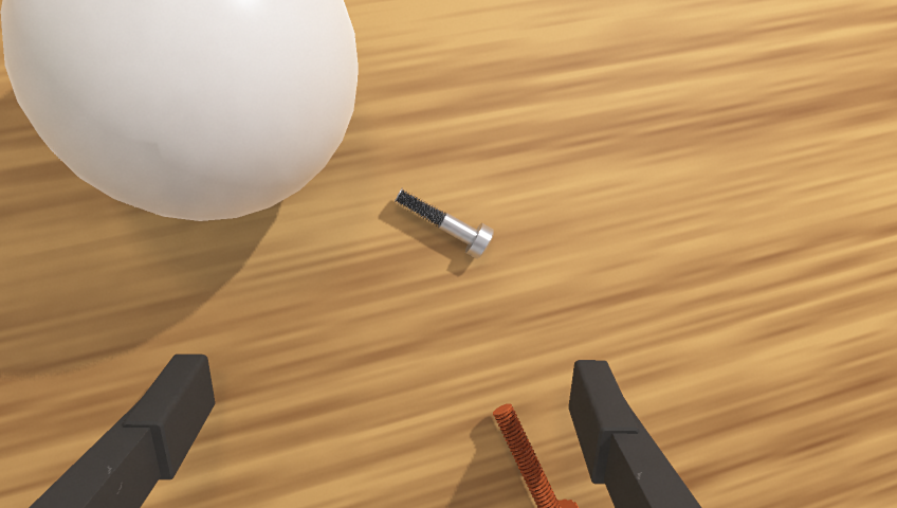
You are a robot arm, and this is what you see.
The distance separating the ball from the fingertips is 0.081 meters.
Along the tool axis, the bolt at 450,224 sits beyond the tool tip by 0.028 meters.
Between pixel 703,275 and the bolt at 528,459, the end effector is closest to the bolt at 528,459.
